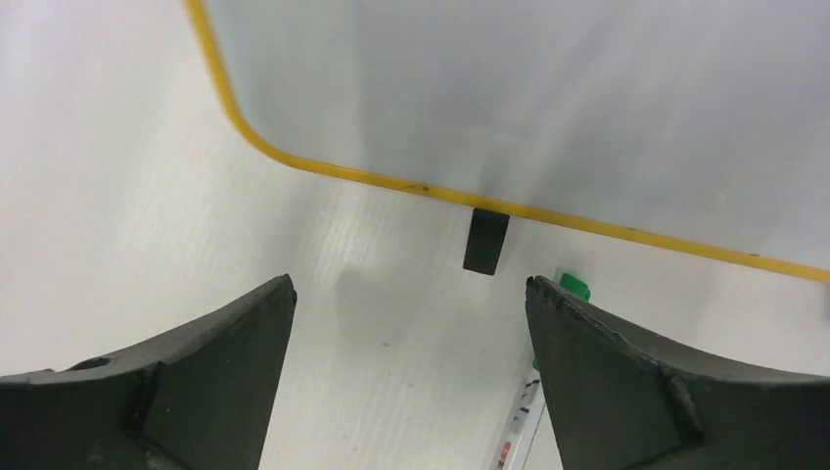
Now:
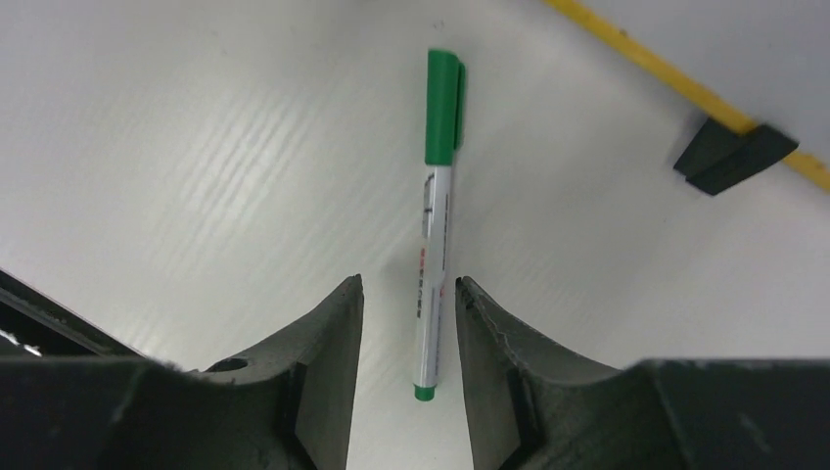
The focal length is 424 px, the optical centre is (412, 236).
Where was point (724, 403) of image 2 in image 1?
on the gripper
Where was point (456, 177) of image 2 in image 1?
out of view
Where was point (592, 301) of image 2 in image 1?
out of view
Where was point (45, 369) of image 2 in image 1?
on the gripper
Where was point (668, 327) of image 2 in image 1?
out of view
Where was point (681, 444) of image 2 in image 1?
on the gripper
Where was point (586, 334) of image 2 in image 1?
out of view
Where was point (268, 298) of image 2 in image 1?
out of view
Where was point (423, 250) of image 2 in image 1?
out of view
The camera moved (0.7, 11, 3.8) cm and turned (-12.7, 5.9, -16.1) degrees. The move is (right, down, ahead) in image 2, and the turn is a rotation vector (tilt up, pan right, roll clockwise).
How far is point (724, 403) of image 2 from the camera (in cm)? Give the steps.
In image 1: it moves with the camera, so can't triangulate
Depth ≈ 3.2 cm
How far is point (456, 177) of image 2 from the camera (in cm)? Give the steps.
In image 1: out of view, so can't triangulate
Depth ≈ 17.2 cm
